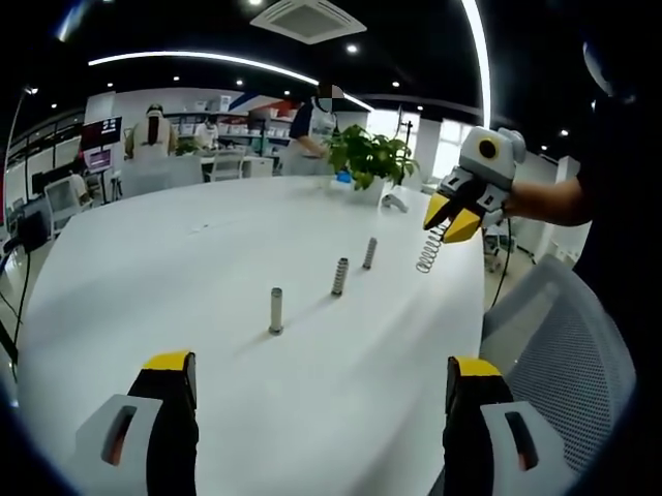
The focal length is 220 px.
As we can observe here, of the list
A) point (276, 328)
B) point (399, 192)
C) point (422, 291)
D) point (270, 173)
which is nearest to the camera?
point (276, 328)

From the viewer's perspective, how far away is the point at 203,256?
1.136 feet

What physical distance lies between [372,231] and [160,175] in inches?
40.77

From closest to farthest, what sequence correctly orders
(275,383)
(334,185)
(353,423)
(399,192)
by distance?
(353,423), (275,383), (334,185), (399,192)

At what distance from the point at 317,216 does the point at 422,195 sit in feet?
3.993

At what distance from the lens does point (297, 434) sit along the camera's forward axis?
0.130 meters

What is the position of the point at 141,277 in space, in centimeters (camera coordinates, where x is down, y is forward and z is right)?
(3.4, 25.6, -30.3)

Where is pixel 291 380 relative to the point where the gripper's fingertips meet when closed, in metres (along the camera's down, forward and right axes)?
(0.058, 0.063, -0.038)

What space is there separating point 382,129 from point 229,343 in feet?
19.546

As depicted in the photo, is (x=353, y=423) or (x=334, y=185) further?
(x=334, y=185)

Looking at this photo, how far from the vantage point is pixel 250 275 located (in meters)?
0.322

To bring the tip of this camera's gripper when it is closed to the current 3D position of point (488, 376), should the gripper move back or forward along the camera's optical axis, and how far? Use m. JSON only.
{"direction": "back", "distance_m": 0.048}

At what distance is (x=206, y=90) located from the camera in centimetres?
322.0

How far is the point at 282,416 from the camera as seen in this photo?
0.143m

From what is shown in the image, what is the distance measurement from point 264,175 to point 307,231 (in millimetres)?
2882

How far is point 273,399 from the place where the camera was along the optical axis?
0.516 ft

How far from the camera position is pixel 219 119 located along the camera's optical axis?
12.332ft

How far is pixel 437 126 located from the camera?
13.514 ft

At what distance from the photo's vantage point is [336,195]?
0.946m

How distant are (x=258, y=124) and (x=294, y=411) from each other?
4.276 metres

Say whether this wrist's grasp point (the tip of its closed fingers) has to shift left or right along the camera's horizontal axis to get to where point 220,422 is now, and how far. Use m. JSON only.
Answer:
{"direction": "left", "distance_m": 0.091}

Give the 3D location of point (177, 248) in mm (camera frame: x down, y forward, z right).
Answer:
(-16, 356, -297)

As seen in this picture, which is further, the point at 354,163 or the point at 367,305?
the point at 354,163

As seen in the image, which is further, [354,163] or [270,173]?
[270,173]

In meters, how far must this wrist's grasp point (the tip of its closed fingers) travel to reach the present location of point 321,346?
0.114

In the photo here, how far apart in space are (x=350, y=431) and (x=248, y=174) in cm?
318.5

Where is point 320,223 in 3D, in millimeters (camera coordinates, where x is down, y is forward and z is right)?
(-87, 579, -22)
